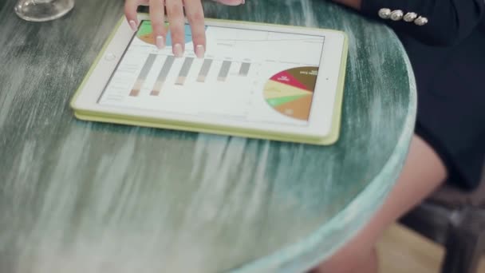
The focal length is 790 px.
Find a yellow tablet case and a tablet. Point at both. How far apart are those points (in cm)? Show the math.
Yellow tablet case: pixel (209, 127), depth: about 67.2 cm
Tablet: pixel (222, 81), depth: about 71.3 cm
Offset across the image: about 4.4 cm
Depth offset = 71.3 - 67.2 = 4.1 cm
Straight-line distance = sqrt(offset across the image^2 + depth offset^2) = sqrt(4.4^2 + 4.1^2) = 6.0 cm
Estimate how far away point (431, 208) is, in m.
0.912
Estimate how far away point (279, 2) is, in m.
0.841
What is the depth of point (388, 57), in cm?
76.0
